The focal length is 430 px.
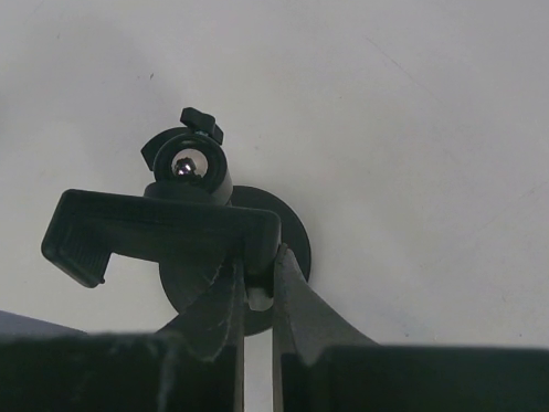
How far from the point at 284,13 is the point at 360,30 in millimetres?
76

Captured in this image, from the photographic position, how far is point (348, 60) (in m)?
0.38

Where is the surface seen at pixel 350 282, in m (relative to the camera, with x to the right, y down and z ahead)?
(0.055, 0.055, 0.312)

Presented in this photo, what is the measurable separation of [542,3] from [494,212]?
0.655ft

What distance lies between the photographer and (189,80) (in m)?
0.40

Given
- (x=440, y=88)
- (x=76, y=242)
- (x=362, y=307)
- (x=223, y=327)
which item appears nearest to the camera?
(x=223, y=327)

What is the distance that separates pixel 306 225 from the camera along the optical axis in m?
0.33

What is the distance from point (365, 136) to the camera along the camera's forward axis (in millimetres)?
352

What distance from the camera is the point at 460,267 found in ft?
1.00

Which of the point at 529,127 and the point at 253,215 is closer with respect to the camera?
the point at 253,215

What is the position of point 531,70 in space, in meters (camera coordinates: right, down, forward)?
(0.208, -0.110, 0.351)

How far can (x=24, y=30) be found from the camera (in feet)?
1.52

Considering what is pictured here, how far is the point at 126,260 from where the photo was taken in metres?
0.34

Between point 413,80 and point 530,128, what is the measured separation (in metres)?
0.10

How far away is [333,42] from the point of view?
15.40 inches

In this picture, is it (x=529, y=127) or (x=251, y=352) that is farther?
(x=529, y=127)

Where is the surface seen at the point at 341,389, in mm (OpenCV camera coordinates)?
(5, 14, 32)

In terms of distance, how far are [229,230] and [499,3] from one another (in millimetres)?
364

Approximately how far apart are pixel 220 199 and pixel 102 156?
25.2cm

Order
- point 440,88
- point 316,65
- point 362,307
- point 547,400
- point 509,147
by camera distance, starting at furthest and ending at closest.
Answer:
point 316,65 → point 440,88 → point 509,147 → point 362,307 → point 547,400

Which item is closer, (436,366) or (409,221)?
(436,366)

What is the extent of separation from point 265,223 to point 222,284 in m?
0.04

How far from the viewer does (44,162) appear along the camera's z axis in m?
0.39
